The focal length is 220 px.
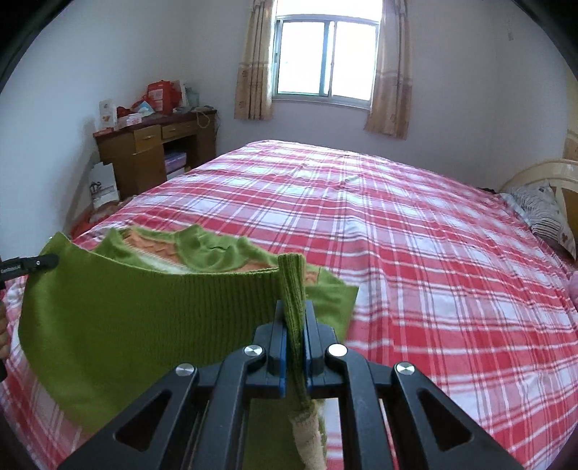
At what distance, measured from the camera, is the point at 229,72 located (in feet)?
5.37

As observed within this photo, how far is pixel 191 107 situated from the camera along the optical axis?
1.73m

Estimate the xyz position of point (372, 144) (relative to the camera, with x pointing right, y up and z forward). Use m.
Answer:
(0.747, 0.949, 1.766)

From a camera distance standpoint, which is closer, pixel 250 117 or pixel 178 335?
pixel 178 335

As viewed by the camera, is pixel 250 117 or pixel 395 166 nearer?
pixel 395 166

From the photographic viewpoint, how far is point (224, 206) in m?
0.47

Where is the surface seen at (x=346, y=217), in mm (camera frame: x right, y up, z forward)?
(118, 67, 455)

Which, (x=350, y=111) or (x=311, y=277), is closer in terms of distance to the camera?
(x=311, y=277)

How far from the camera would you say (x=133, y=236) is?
0.32m

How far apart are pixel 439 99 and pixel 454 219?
1.66 meters

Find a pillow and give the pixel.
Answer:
(545, 217)

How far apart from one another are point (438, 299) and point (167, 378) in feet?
1.16

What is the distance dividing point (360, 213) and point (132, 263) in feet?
1.50

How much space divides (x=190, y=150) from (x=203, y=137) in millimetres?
187

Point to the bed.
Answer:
(415, 253)

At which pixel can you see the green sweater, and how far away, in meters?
[119,318], 0.130 meters

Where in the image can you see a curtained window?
[325, 58]

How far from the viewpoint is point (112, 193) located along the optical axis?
1.32 m

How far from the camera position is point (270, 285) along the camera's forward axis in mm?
132

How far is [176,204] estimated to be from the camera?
460mm

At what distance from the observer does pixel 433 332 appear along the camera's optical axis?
0.775ft
